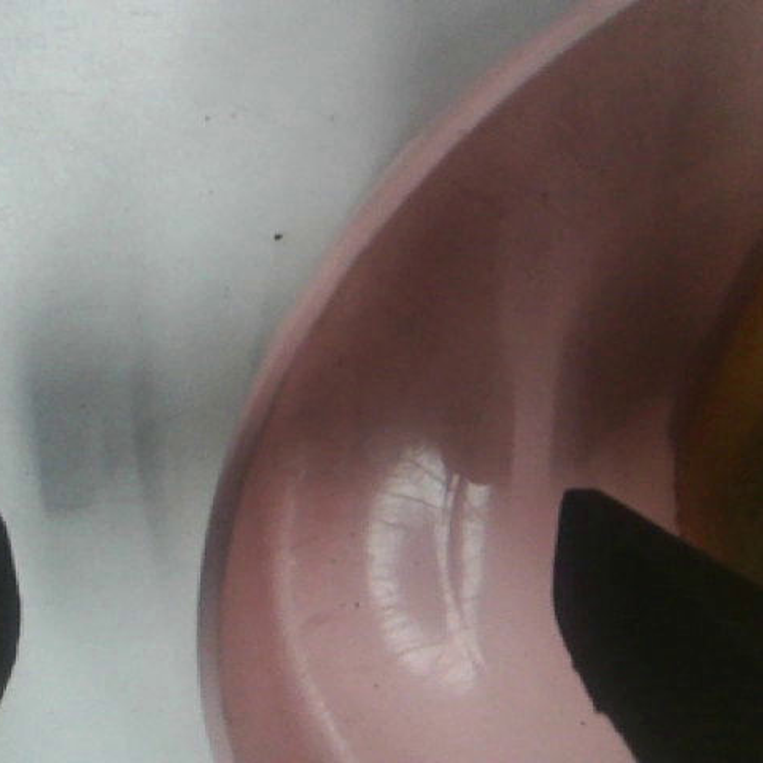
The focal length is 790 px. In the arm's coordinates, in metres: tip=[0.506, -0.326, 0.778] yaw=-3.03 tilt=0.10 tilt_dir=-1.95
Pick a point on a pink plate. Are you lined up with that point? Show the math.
Pink plate: pixel (399, 526)
Spot straight below the gripper: (266, 514)
Offset right in the picture ≈ 0.024 m
Offset up in the picture ≈ -0.004 m
Picture right, in the arm's axes = (cos(yaw), sin(yaw)) = (cos(-3.03), sin(-3.03)) = (-0.994, -0.111)
Picture up, in the arm's axes = (-sin(yaw), cos(yaw)) = (0.111, -0.994)
Move = offset right × picture right + offset up × picture up = 0.024 × (-0.994, -0.111) + (-0.004) × (0.111, -0.994) = (-0.024, 0.001) m
New position = tip + move = (0.506, -0.326) + (-0.024, 0.001) = (0.482, -0.325) m
Length of the move = √((-0.024)² + 0.001²) = 0.024 m
Lined up (within 0.02 m)? 0.024 ≥ 0.02, so no
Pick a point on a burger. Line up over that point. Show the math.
Burger: pixel (741, 412)
Spot straight below the gripper: (266, 514)
Offset right in the picture ≈ 0.075 m
Offset up in the picture ≈ 0.020 m
Picture right, in the arm's axes = (cos(yaw), sin(yaw)) = (cos(-3.03), sin(-3.03)) = (-0.994, -0.111)
Picture up, in the arm's axes = (-sin(yaw), cos(yaw)) = (0.111, -0.994)
Move = offset right × picture right + offset up × picture up = 0.075 × (-0.994, -0.111) + 0.020 × (0.111, -0.994) = (-0.072, -0.028) m
New position = tip + move = (0.506, -0.326) + (-0.072, -0.028) = (0.434, -0.354) m
Length of the move = √((-0.072)² + (-0.028)²) = 0.077 m
Lined up already (within 0.02 m)? 0.077 ≥ 0.02, so no
